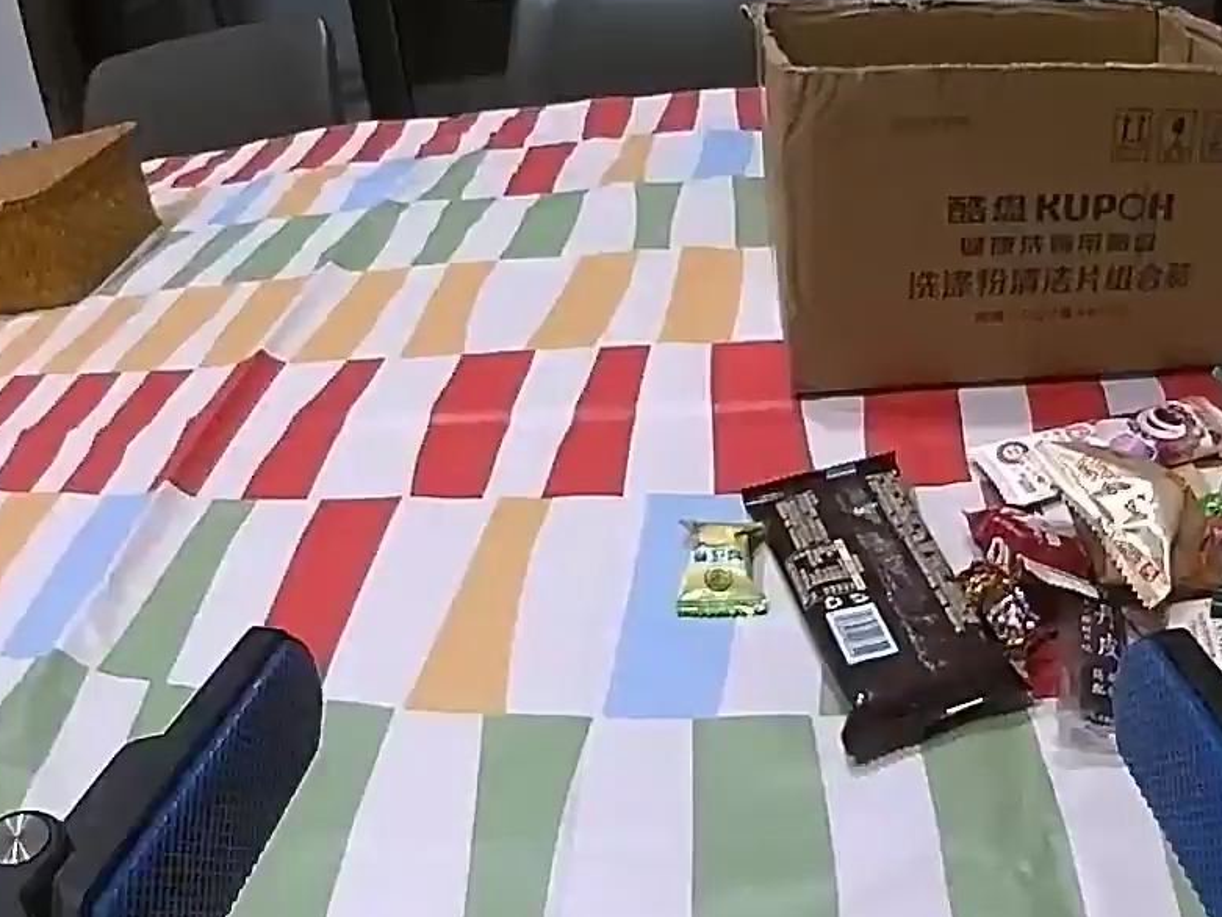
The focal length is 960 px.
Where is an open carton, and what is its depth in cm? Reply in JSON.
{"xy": [1027, 193], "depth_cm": 37.5}
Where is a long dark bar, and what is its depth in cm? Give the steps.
Position in the image: (886, 600)
Edge pixels: (805, 631), (950, 572)
Size in pixels = √((950 − 805)² + (631 − 572)²) = 157 px
True size ≈ 5.3 cm
Distance from the camera = focal length × true size ÷ size in pixels = 960 × 5.3 ÷ 157 = 32.4 cm
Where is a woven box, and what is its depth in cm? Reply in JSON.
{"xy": [17, 224], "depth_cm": 56.8}
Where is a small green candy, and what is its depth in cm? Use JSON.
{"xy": [722, 568], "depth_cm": 33.2}
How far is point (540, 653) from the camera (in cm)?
31.7
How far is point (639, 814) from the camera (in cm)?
26.0
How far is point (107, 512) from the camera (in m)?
0.394
